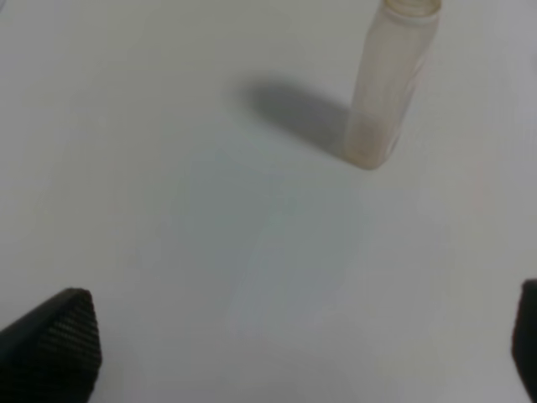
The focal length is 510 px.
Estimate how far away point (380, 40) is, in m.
0.36
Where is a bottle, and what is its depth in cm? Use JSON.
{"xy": [404, 28], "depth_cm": 34.6}
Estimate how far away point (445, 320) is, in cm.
38.6
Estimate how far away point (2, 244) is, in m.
0.40
